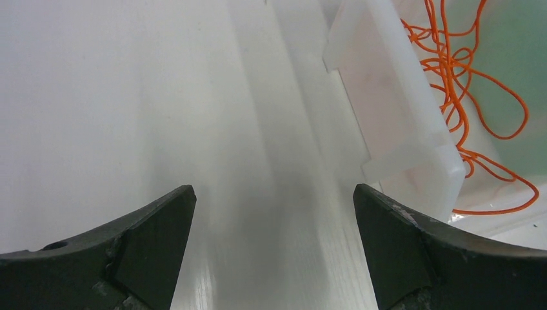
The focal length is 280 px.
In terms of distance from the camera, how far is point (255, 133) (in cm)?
19.7

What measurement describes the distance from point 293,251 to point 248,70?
133mm

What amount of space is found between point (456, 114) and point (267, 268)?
0.594 feet

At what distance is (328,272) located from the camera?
0.174 m

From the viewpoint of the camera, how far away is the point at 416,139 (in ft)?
0.435

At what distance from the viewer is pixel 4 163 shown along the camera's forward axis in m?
0.175

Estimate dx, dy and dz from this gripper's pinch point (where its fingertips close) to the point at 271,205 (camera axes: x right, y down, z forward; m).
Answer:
(-0.002, 0.014, 0.034)

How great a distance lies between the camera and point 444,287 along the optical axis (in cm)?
7.0

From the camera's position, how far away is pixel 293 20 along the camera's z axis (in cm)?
22.8

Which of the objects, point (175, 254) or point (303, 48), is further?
point (303, 48)

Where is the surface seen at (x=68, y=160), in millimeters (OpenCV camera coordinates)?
(-136, 3, 179)

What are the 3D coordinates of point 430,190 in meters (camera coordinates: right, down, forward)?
(0.074, 0.017, 0.135)

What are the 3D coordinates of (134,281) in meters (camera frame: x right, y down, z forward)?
(-0.045, 0.039, 0.086)

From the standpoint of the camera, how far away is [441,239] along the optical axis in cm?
7.7

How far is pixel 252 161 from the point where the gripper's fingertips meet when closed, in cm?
4.7

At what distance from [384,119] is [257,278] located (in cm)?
12.2

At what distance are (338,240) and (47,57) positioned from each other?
9.48 inches

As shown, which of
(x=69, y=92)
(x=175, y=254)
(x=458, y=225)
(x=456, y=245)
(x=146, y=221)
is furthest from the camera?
(x=69, y=92)

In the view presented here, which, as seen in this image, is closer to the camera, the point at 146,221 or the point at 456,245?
the point at 456,245

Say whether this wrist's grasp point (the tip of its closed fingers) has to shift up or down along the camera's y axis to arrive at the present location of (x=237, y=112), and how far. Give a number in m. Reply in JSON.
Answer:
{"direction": "up", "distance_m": 0.050}

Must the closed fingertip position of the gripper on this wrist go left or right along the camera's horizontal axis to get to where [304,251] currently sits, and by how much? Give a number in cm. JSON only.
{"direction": "right", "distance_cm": 1.9}

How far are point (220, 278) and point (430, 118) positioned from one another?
14.4cm

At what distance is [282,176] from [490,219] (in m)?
0.122

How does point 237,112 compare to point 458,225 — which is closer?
point 458,225

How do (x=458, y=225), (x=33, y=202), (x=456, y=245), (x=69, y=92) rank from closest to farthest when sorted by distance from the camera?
(x=456, y=245), (x=458, y=225), (x=33, y=202), (x=69, y=92)

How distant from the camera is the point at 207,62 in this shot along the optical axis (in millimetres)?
210

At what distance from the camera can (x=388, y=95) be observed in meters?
0.152
